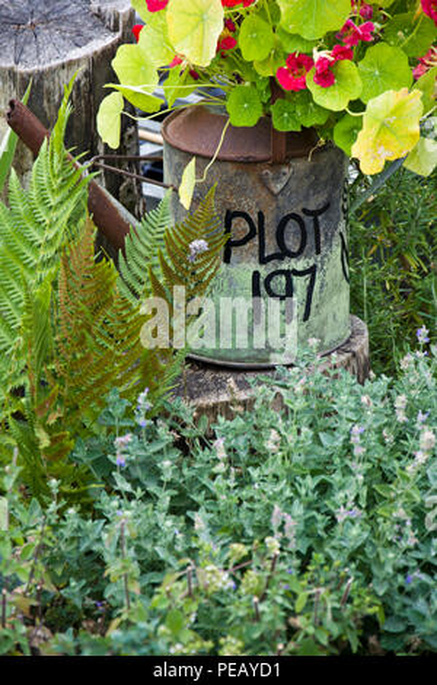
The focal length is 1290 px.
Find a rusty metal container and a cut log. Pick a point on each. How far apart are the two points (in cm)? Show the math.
Rusty metal container: at (270, 235), depth ≈ 185.3 cm
Cut log: at (241, 386), depth ≈ 191.2 cm
Gap in the image plane ≈ 22.3 cm
Depth gap = 191.2 - 185.3 = 5.9 cm
Total distance = sqrt(gap in the image plane^2 + depth gap^2) = sqrt(22.3^2 + 5.9^2) = 23.1 cm
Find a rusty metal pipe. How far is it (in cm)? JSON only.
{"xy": [96, 194], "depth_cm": 188.9}
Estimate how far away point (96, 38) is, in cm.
223.3
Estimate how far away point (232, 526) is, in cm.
149.5
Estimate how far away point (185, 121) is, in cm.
188.9
